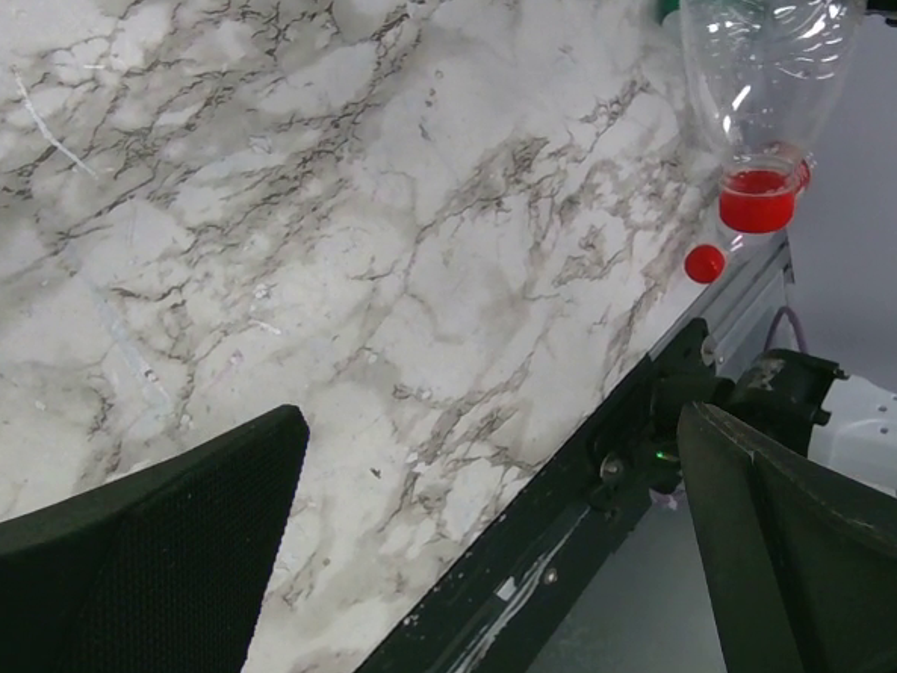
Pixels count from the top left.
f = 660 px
When packing items in order from the camera's right side to its left side, would the gripper be packed after the bottle near (772,15)?
Answer:
yes
Using screen coordinates where y increases downward, is the dy needed to move a cursor from the red cap near (758,198) to the bottle near (772,15) negative or positive?
Answer:
negative
